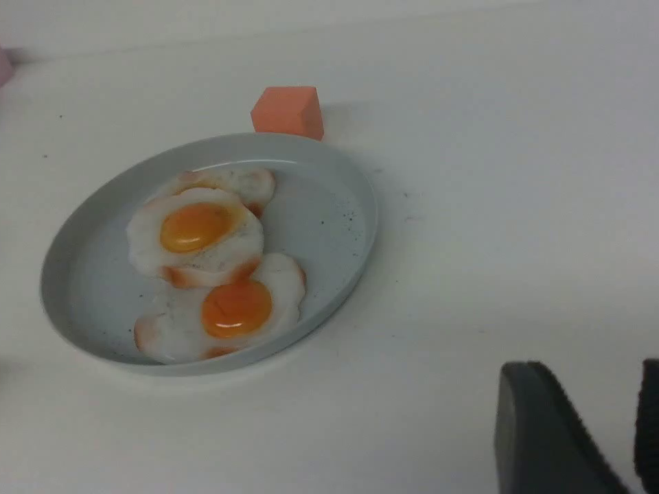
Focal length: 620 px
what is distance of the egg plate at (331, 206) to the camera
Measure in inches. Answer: around 14.3 inches
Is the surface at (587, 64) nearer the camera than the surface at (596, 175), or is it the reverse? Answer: the surface at (596, 175)
